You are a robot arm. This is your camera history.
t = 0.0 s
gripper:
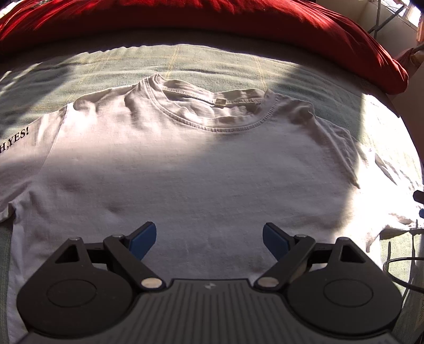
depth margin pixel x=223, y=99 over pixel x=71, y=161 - 68 millimeters.
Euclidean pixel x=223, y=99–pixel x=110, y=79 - 193 millimeters.
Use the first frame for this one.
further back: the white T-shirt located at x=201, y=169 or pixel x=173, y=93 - Pixel x=173, y=93.
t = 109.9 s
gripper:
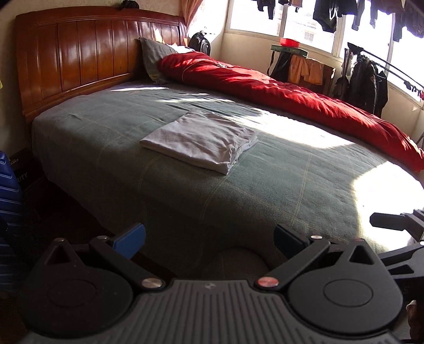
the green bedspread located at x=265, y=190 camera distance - 376 millimeters.
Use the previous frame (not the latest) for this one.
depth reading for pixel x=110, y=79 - 268 millimeters.
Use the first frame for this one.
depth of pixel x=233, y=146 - 225 millimeters.
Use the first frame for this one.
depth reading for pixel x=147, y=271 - 67 millimeters.
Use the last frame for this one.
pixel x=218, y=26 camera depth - 2105 millimeters.
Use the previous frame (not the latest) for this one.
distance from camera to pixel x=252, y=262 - 167 millimeters.
